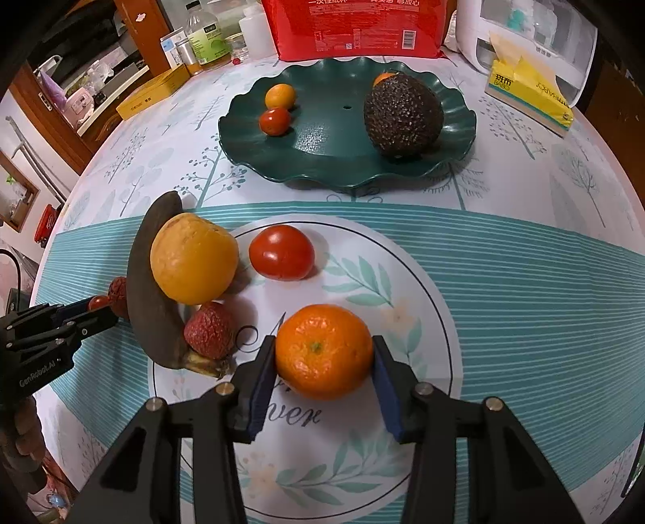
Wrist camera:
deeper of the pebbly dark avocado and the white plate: The pebbly dark avocado
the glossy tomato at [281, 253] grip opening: 3.6 cm
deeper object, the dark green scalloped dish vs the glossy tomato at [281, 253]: The dark green scalloped dish
